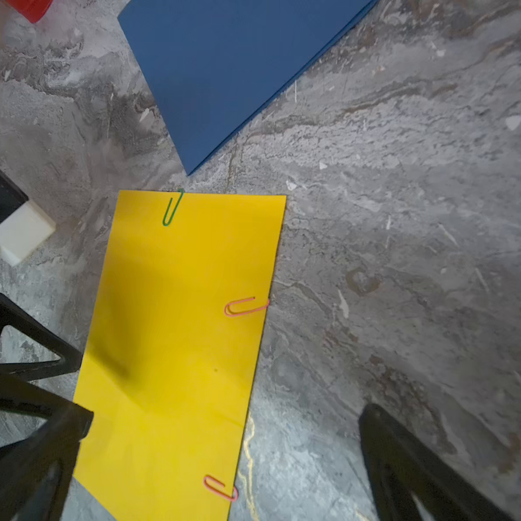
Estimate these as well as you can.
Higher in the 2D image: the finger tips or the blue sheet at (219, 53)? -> the blue sheet at (219, 53)
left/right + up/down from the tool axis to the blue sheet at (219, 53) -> left: 0.4 centimetres, then up: 11.9 centimetres
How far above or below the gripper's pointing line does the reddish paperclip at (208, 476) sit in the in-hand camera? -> down: 9.3 centimetres
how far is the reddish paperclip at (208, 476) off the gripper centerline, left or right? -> left: 0.9 centimetres
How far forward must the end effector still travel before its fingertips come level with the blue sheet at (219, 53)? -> roughly 20.7 centimetres
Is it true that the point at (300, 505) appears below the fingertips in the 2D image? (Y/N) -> Y
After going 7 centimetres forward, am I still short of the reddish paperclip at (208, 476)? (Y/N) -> N
